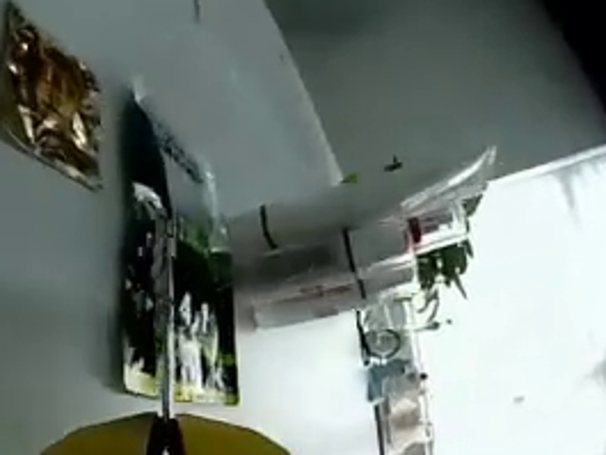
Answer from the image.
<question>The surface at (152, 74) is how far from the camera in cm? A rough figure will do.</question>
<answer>approximately 27 cm</answer>
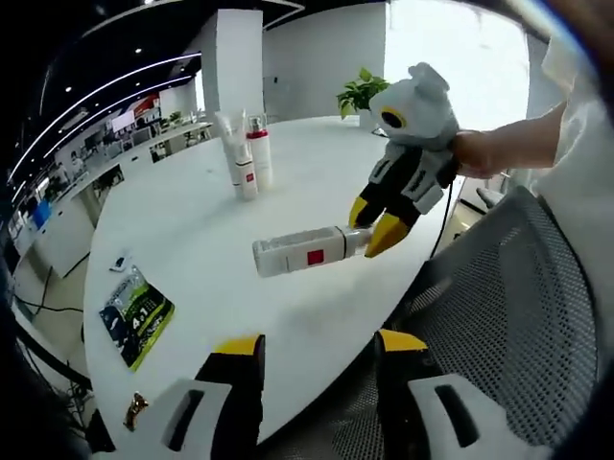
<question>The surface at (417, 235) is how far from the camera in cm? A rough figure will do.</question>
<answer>approximately 31 cm</answer>
